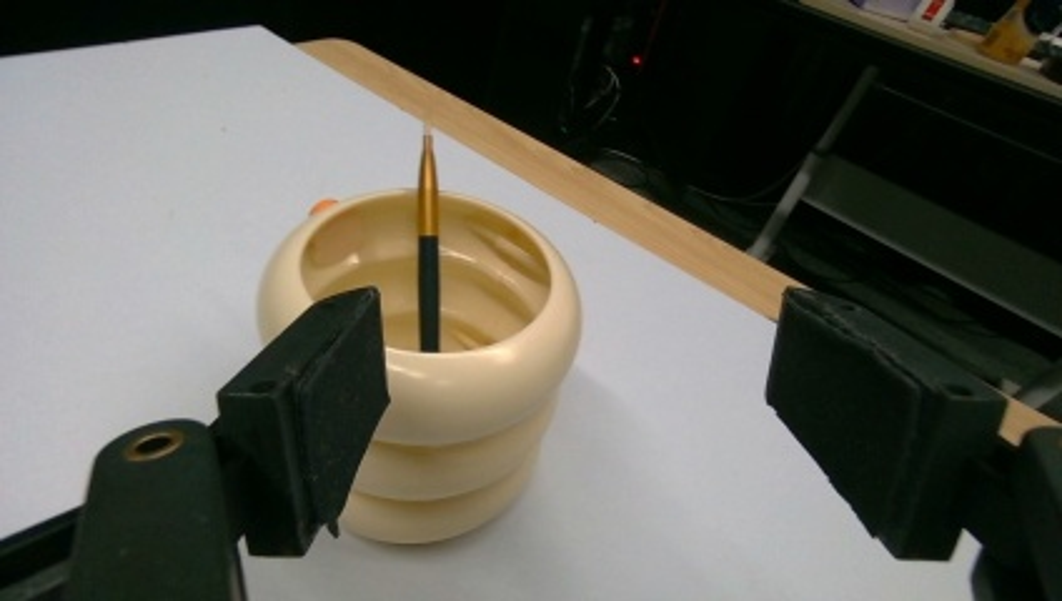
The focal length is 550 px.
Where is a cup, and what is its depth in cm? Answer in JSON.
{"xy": [447, 464], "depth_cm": 16.8}
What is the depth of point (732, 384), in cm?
30.2
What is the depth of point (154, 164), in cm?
34.3
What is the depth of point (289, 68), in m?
0.48
